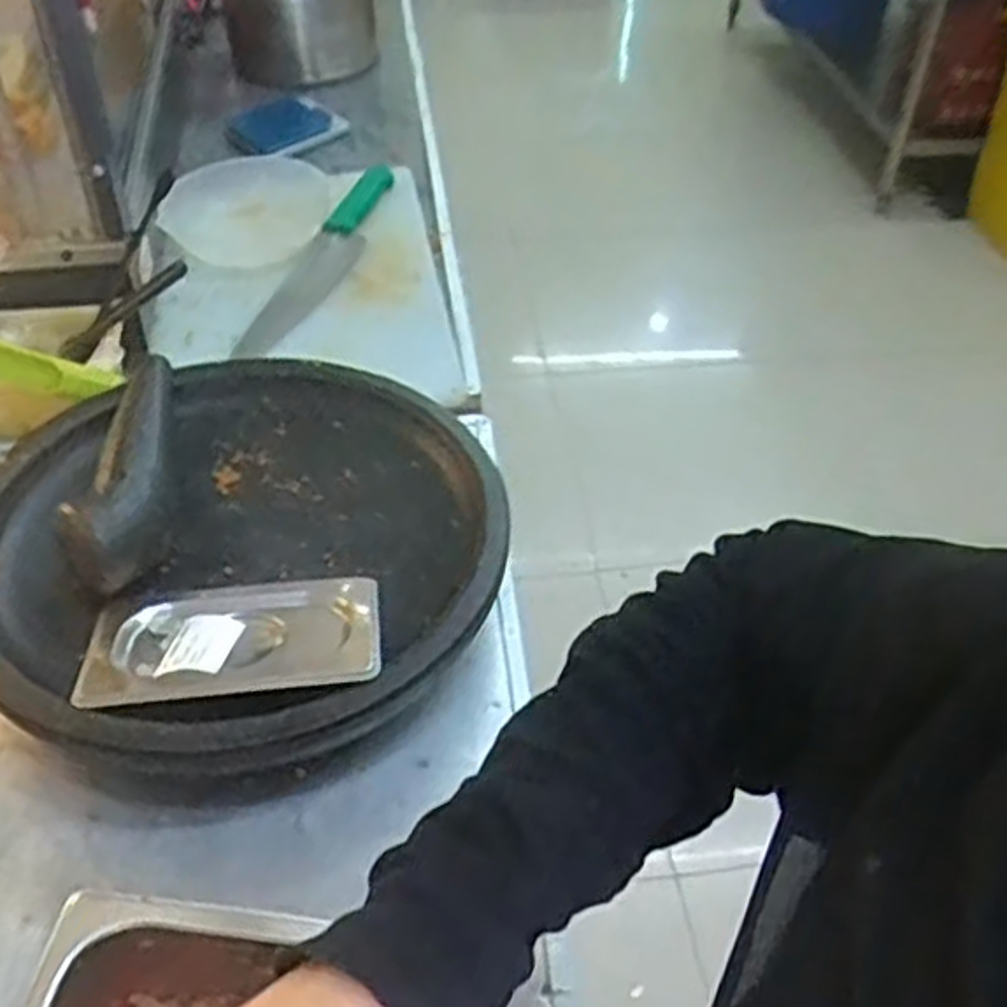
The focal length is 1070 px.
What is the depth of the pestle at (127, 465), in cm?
78.4
